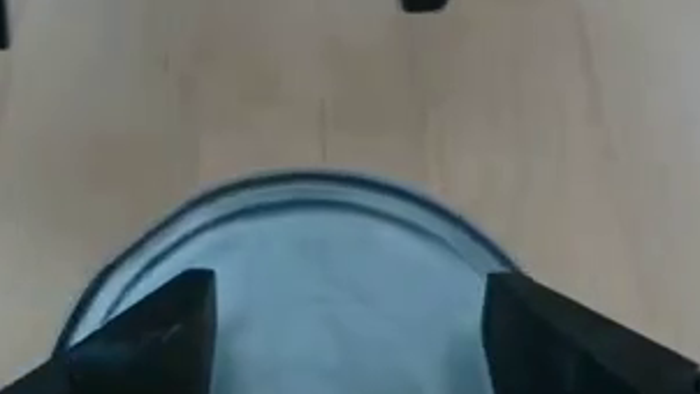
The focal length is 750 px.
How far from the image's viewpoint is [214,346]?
0.345 feet

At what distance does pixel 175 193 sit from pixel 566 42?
10.2 centimetres

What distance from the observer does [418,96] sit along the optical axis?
0.178 meters

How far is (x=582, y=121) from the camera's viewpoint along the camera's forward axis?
0.586ft

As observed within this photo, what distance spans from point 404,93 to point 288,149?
3.1cm

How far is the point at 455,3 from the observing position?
190 millimetres

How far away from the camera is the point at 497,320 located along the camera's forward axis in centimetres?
10.5

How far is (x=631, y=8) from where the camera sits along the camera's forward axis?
19.5 cm

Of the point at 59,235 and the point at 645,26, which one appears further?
the point at 645,26

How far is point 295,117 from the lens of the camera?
0.172 meters

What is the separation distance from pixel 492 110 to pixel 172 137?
74 mm

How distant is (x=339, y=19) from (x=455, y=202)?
55mm

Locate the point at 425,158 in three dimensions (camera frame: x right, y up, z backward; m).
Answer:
(0.016, 0.009, -0.170)

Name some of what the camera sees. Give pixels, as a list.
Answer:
- tin (309, 369)

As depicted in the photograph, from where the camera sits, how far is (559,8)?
0.193m

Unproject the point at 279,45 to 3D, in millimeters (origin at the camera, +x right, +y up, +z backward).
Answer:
(-17, 37, -180)

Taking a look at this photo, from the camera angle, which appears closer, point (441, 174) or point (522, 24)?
point (441, 174)
